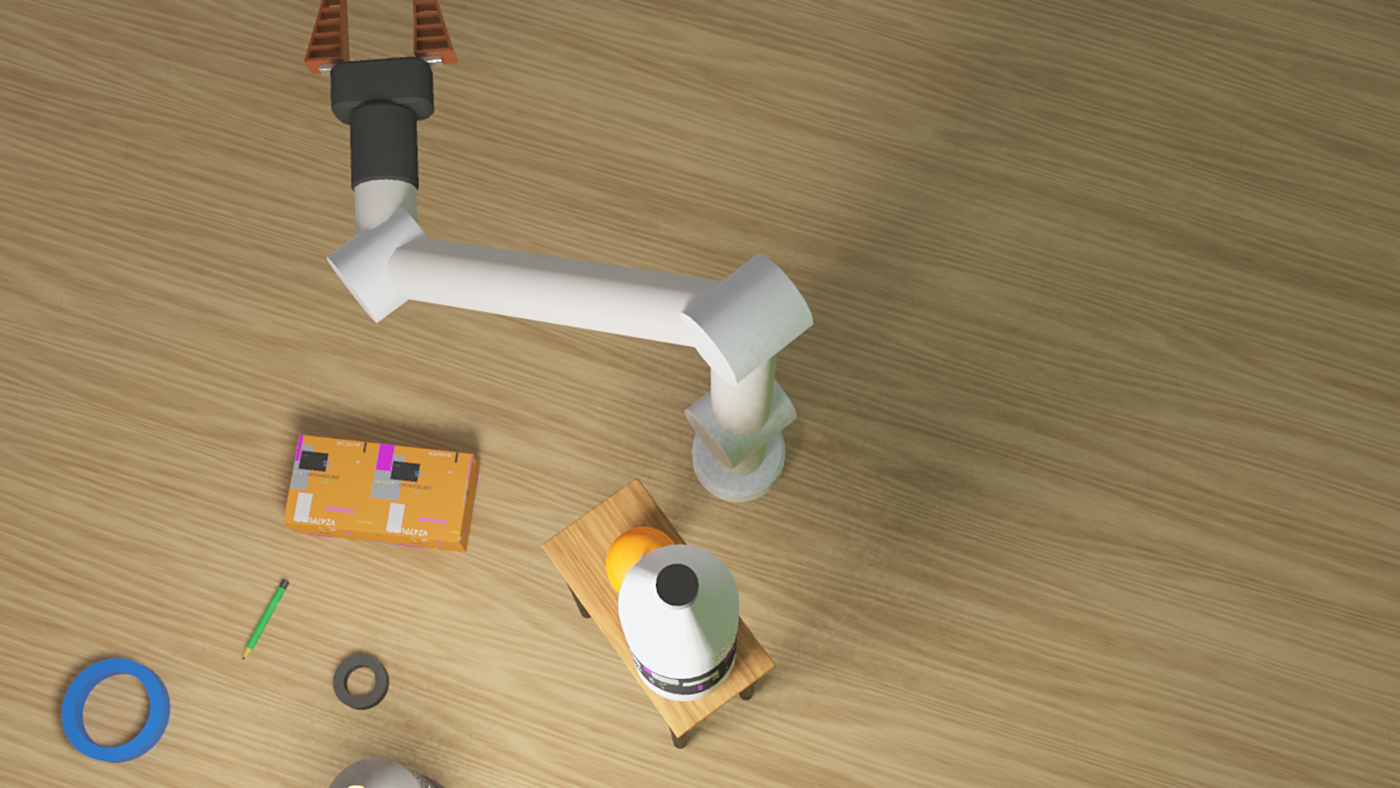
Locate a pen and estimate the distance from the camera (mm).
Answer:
[266,617], 1790 mm

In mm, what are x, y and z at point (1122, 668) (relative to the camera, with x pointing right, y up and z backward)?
(430, -279, -1777)

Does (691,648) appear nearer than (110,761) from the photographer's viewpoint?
Yes

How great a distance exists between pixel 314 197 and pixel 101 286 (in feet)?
0.816

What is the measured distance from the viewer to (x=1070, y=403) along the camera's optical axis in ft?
6.089

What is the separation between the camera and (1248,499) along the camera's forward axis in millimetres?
1825

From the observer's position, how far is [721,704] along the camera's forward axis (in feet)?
4.856

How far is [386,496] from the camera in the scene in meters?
1.776

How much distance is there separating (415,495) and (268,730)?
279 mm

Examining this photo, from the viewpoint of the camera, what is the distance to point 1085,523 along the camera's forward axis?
1.819 meters

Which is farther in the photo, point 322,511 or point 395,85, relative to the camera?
point 322,511

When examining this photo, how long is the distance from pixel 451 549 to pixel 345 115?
0.468 meters

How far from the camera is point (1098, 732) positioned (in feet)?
5.770

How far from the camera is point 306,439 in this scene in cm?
179.4

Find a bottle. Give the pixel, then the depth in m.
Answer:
[681, 621], 1.221 m

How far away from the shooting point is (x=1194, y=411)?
185.2cm

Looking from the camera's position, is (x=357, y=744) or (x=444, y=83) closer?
(x=357, y=744)

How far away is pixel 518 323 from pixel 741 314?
0.565 metres

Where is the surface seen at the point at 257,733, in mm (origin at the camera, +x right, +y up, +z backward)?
(-447, -343, -1765)
